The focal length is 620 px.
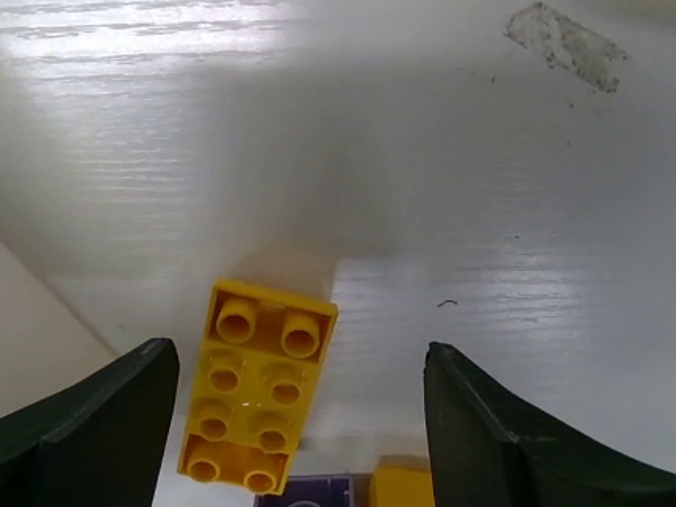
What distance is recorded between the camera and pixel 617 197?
0.160 metres

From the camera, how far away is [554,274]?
16.8 cm

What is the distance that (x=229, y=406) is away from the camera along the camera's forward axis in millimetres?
163

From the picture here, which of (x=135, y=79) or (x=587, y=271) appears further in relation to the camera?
(x=587, y=271)

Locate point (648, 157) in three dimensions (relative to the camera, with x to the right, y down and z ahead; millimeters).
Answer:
(77, -24, 155)

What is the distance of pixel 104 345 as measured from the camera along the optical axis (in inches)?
6.95

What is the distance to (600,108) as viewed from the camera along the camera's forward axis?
0.151m

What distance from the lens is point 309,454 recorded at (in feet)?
0.633

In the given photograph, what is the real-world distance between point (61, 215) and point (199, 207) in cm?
3.7

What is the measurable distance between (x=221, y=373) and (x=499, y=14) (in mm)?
109

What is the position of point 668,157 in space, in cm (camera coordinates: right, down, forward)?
(8.2, -2.4, 15.5)

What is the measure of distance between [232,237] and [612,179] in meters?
0.098

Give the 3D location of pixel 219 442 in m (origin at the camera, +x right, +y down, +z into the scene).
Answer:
(-0.033, 0.053, 0.170)

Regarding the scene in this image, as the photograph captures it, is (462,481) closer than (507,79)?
Yes

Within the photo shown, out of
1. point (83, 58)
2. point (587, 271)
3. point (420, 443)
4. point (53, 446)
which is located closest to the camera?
point (53, 446)

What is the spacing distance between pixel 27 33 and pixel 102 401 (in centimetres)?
9.2

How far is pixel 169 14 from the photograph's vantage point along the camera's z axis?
14.1 cm

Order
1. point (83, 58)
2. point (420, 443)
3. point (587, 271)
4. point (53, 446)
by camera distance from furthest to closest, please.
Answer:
point (420, 443) > point (587, 271) > point (83, 58) > point (53, 446)

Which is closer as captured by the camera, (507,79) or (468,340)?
(507,79)

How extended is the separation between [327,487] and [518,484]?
0.131 m

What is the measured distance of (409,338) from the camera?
6.93 inches

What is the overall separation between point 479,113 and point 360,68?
0.031m

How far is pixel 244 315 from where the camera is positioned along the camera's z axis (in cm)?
14.7
